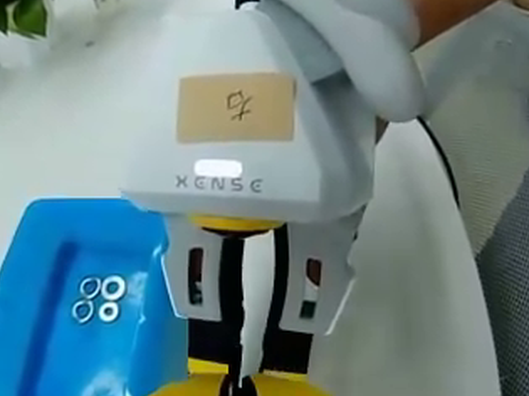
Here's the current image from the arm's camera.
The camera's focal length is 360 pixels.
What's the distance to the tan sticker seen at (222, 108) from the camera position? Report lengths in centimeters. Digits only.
7.3
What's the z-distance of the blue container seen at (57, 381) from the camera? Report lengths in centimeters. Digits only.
20.7
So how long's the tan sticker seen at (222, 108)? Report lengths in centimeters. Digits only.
2.5
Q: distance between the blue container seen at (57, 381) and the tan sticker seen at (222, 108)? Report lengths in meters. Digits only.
0.230
